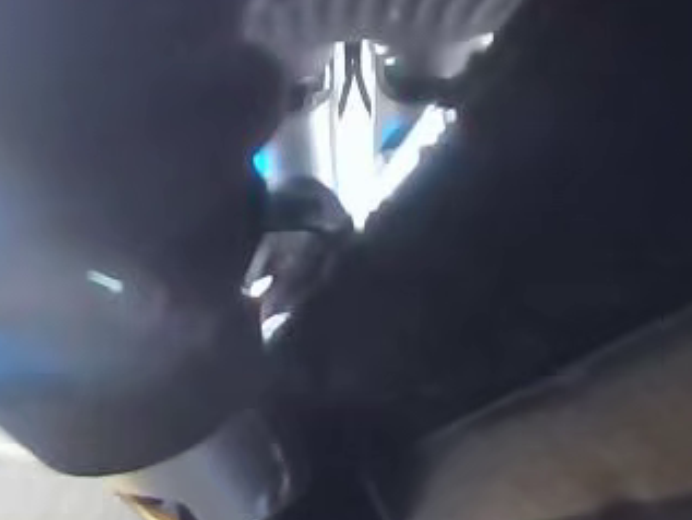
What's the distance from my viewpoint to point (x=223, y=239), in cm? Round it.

7

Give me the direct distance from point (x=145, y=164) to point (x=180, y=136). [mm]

4

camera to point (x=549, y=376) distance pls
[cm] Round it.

11

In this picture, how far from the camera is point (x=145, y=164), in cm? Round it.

6

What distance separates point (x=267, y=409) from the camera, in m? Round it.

0.11

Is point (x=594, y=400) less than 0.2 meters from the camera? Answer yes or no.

yes

